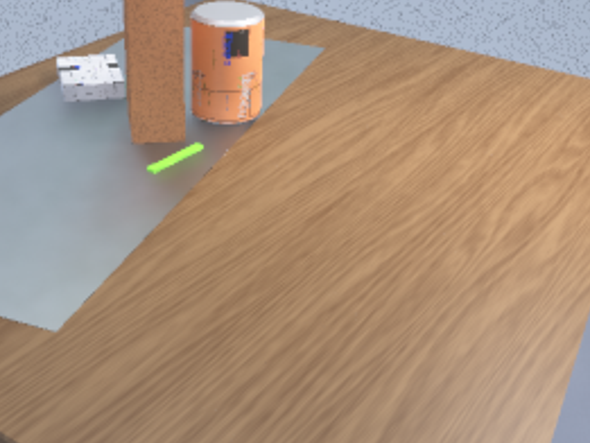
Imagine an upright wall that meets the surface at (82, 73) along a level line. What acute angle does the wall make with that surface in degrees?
89°.

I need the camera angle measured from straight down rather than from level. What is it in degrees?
60°.

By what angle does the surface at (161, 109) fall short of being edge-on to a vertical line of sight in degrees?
0°.

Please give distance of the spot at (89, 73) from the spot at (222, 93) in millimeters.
177 millimeters.

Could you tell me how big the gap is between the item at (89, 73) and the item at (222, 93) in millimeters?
79 millimeters.

